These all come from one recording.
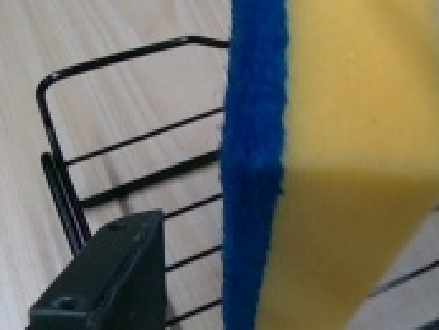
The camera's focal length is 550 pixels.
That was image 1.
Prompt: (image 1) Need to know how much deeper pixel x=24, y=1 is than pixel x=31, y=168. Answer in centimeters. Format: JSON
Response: {"value_cm": 5.4}

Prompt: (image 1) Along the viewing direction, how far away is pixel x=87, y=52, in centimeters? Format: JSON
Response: {"value_cm": 28.3}

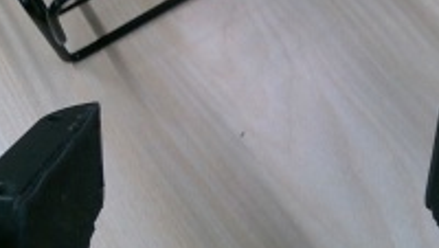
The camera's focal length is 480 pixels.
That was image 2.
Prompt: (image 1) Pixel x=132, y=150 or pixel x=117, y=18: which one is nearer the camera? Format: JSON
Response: {"value": "pixel x=132, y=150"}

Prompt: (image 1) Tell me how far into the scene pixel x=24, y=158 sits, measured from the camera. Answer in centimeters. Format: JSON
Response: {"value_cm": 25.1}

